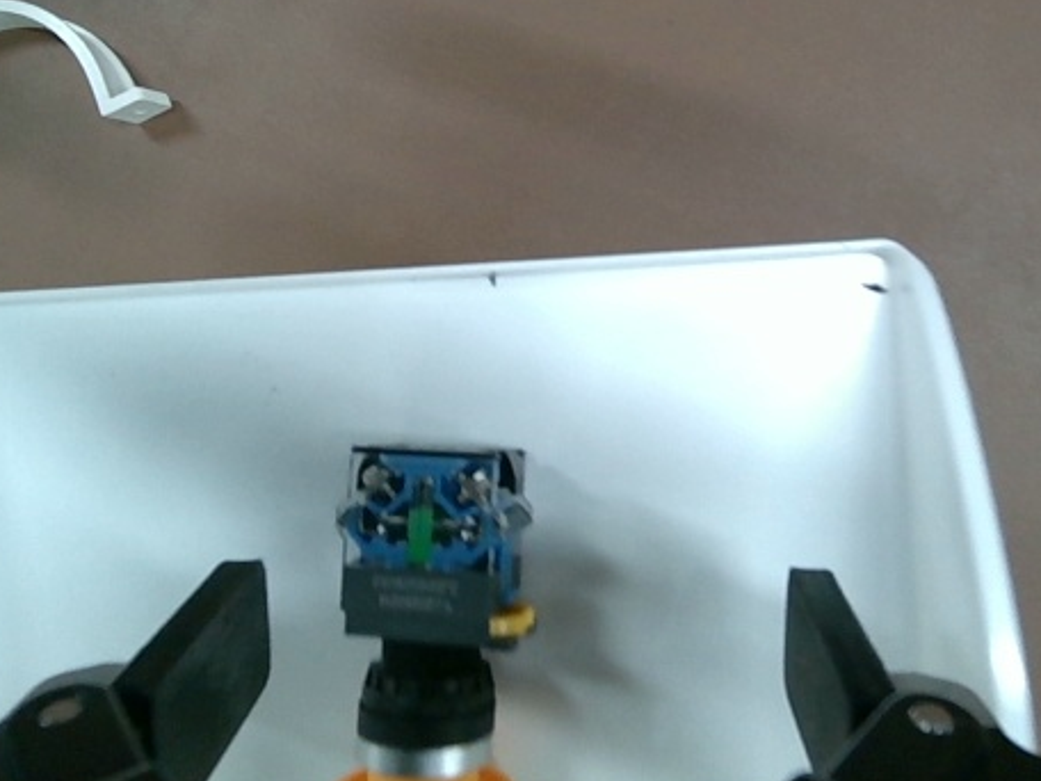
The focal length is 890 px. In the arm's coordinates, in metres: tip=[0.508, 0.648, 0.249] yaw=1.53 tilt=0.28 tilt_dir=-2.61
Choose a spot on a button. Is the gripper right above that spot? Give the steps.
Button: pixel (425, 556)
Where the gripper would land: (576, 537)
Offset right in the picture ≈ -0.028 m
Offset up in the picture ≈ 0.000 m
Picture right, in the arm's axes = (cos(yaw), sin(yaw)) = (cos(1.53), sin(1.53)) = (0.041, 0.999)
Picture up, in the arm's axes = (-sin(yaw), cos(yaw)) = (-0.999, 0.041)
Move = offset right × picture right + offset up × picture up = -0.028 × (0.041, 0.999) + 0.000 × (-0.999, 0.041) = (-0.001, -0.028) m
Target = tip + move = (0.508, 0.648) + (-0.001, -0.028) = (0.507, 0.620) m
Length of the move = √((-0.001)² + (-0.028)²) = 0.028 m
Lined up (within 0.02 m)? 0.028 ≥ 0.02, so no
